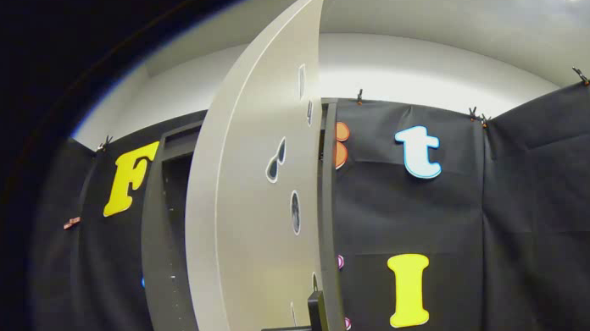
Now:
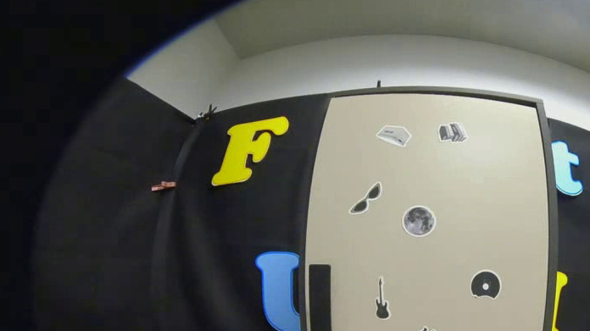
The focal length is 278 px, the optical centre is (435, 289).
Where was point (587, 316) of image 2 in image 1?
[459, 294]
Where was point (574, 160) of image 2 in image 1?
[433, 143]
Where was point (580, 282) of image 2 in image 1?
[444, 261]
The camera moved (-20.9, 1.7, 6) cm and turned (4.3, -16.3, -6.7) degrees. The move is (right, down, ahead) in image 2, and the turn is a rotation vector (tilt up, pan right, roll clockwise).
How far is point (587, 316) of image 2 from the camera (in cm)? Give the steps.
Match in image 1: (459, 294)
Lens distortion: too large to triangulate
Estimated depth: about 97.3 cm
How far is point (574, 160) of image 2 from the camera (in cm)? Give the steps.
Match in image 1: (433, 143)
Lens distortion: too large to triangulate
Estimated depth: about 85.5 cm
